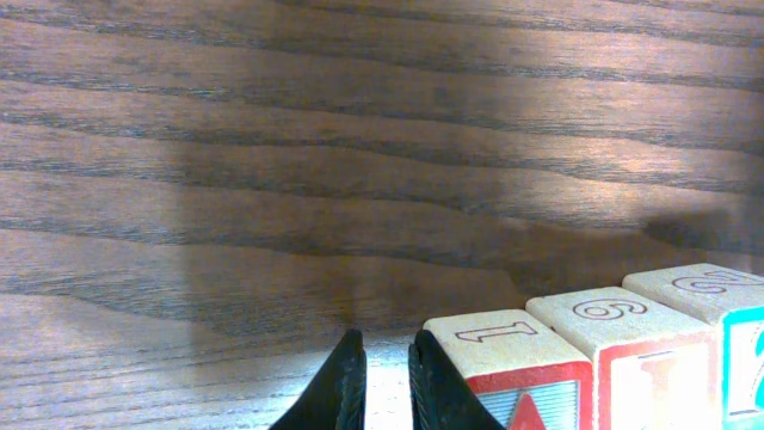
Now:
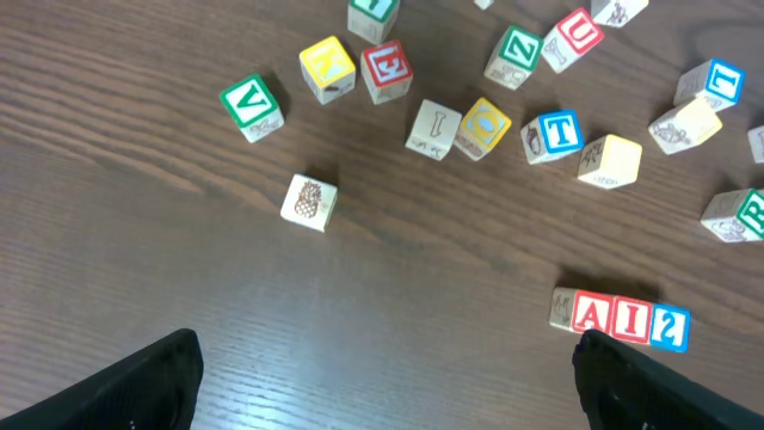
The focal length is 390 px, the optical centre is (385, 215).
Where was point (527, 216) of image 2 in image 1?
[280, 140]
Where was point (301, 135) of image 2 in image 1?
out of view
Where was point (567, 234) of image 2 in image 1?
[427, 156]
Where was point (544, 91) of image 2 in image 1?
out of view
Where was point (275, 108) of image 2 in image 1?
out of view
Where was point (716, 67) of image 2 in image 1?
out of view
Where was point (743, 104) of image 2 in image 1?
out of view
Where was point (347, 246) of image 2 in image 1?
out of view
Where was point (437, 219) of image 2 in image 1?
out of view
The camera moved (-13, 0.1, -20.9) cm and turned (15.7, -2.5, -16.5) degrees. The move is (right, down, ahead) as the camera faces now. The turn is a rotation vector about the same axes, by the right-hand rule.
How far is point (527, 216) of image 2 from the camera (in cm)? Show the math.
In image 1: (280, 140)
Lens distortion: small
Without the rotation = (280, 140) rotated by (-15.7, 2.5, 16.5) degrees = (310, 223)
Disparity in x = 310 - 527 = -217 px
Pixels from centre = 310 - 385 = -75 px
Depth = (focal length * move right - pixels from centre * move ahead) / disparity = (390 * (-13) - (-75) * (-20.9)) / (-217) = (-5070 - 1567.5) / (-217) = -6637.5 / (-217) = 30.6 cm
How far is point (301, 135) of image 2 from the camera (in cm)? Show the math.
In image 1: out of view, so can't triangulate
Depth by eye ~ 29.3 cm
